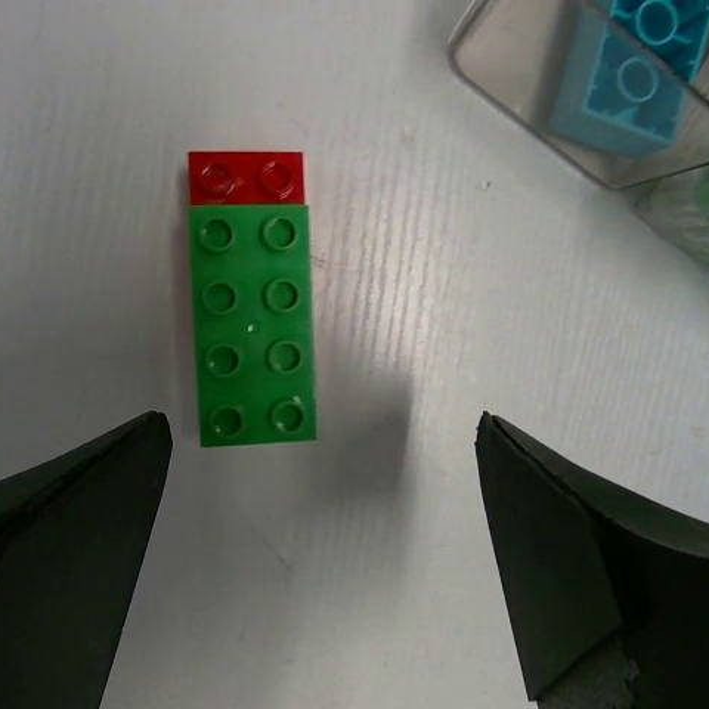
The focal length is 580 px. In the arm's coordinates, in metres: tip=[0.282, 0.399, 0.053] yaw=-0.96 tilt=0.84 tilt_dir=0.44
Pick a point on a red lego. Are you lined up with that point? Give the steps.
Red lego: pixel (222, 177)
Where the gripper would land if lowered straight down: (317, 421)
Offset right in the picture ≈ -0.025 m
Offset up in the picture ≈ 0.065 m
Picture right, in the arm's axes = (cos(yaw), sin(yaw)) = (cos(-0.96), sin(-0.96)) = (0.574, -0.819)
Picture up, in the arm's axes = (-sin(yaw), cos(yaw)) = (0.819, 0.574)
Move = offset right × picture right + offset up × picture up = -0.025 × (0.574, -0.819) + 0.065 × (0.819, 0.574) = (0.039, 0.058) m
Goal = tip + move = (0.282, 0.399) + (0.039, 0.058) = (0.321, 0.457) m
Distance to move = √(0.039² + 0.058²) = 0.070 m
Lined up (within 0.02 m)? 0.070 ≥ 0.02, so no
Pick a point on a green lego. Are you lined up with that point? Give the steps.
Green lego: pixel (251, 288)
Where the gripper would land if lowered straight down: (317, 421)
Offset right in the picture ≈ -0.017 m
Offset up in the picture ≈ 0.035 m
Picture right, in the arm's axes = (cos(yaw), sin(yaw)) = (cos(-0.96), sin(-0.96)) = (0.574, -0.819)
Picture up, in the arm's axes = (-sin(yaw), cos(yaw)) = (0.819, 0.574)
Move = offset right × picture right + offset up × picture up = -0.017 × (0.574, -0.819) + 0.035 × (0.819, 0.574) = (0.019, 0.034) m
Goal = tip + move = (0.282, 0.399) + (0.019, 0.034) = (0.301, 0.433) m
Distance to move = √(0.019² + 0.034²) = 0.039 m
Lined up (within 0.02 m)? 0.039 ≥ 0.02, so no
